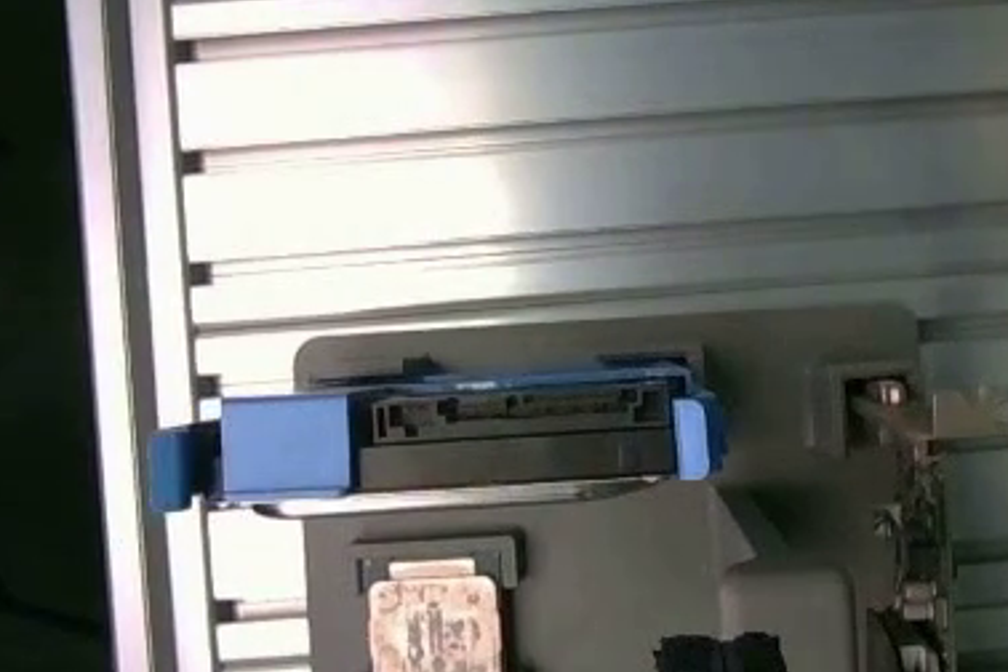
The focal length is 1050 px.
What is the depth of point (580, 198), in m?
0.370
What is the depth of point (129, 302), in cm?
37.0
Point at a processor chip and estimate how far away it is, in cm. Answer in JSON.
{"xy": [436, 644], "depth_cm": 34.6}
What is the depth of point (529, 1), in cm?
37.1
